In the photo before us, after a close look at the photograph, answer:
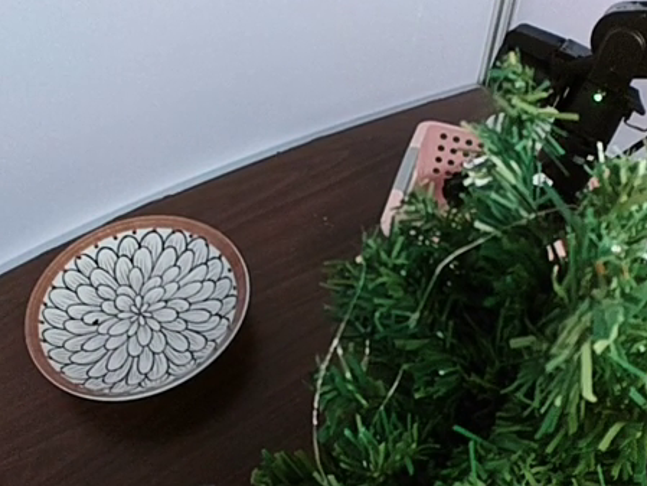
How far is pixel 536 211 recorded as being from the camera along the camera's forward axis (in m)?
0.138

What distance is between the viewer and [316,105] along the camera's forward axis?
26.19 inches

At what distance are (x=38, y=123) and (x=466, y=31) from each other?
2.197ft

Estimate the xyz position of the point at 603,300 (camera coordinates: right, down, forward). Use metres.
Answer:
(0.057, 0.011, 0.087)

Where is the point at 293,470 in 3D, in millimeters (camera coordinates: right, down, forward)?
(-13, 86, 171)

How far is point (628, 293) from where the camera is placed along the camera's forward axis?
9.2 cm

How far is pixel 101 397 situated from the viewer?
0.321 m

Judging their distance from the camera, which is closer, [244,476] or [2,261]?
[244,476]

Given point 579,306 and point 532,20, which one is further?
point 532,20

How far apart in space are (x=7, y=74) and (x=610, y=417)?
0.524 metres

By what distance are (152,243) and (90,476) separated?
233 millimetres

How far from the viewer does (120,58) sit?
46.0 cm

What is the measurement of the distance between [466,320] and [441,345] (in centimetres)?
1.3

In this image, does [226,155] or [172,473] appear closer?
[172,473]

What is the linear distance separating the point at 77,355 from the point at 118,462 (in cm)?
10.3

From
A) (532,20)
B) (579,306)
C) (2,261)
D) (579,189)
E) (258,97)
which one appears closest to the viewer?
(579,306)

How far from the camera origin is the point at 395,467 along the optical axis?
0.432ft

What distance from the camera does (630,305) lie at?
8.5 cm

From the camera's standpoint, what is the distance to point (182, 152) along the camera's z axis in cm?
57.6

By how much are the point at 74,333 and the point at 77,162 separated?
0.666 feet

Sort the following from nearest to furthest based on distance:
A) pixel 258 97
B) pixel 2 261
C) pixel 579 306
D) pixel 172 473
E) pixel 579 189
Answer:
1. pixel 579 306
2. pixel 172 473
3. pixel 579 189
4. pixel 2 261
5. pixel 258 97

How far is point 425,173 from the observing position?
1.789 feet

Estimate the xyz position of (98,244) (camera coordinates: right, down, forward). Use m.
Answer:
(-0.225, 0.000, 0.451)
